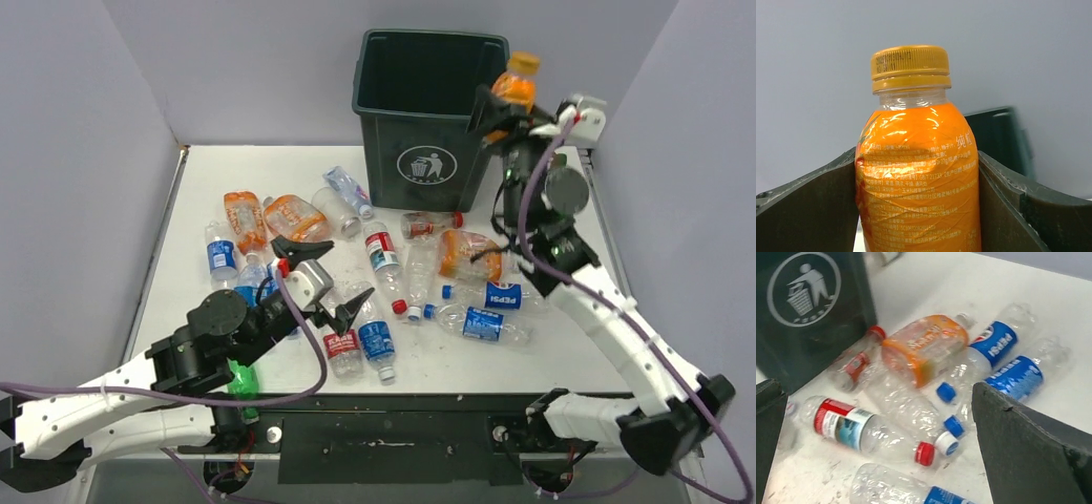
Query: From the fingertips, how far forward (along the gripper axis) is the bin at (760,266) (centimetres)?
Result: 29.0
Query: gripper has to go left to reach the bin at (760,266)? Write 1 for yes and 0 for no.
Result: 1
